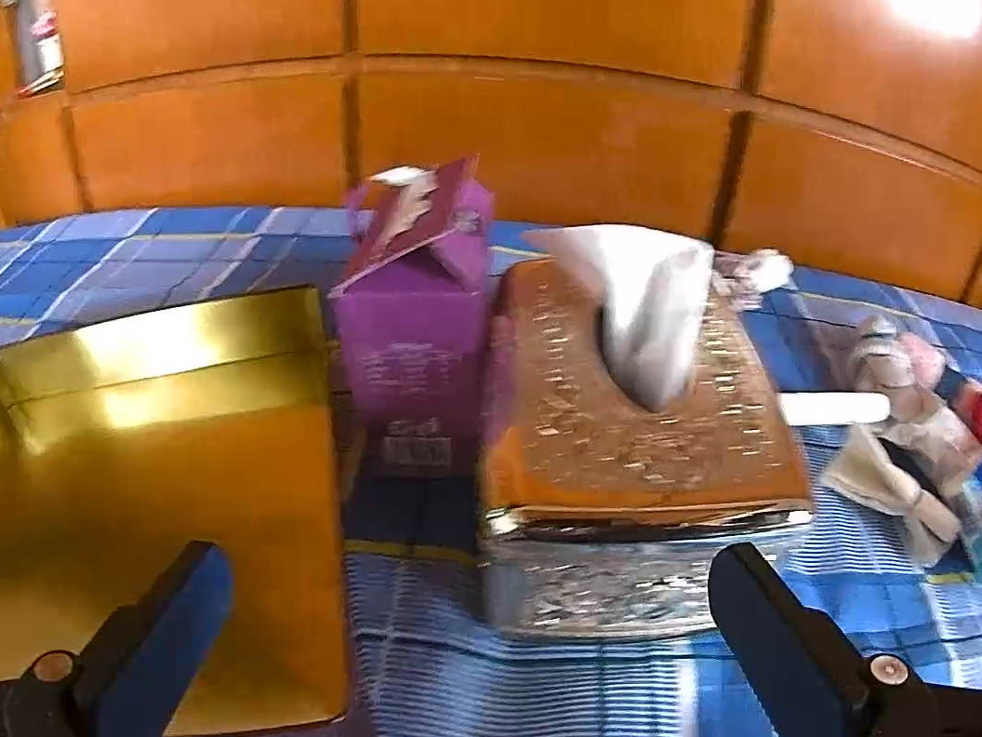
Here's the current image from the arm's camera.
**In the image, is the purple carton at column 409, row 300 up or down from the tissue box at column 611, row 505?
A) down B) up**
B

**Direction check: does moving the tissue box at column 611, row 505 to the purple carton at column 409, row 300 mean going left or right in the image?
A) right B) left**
B

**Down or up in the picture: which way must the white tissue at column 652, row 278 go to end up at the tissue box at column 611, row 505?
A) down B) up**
A

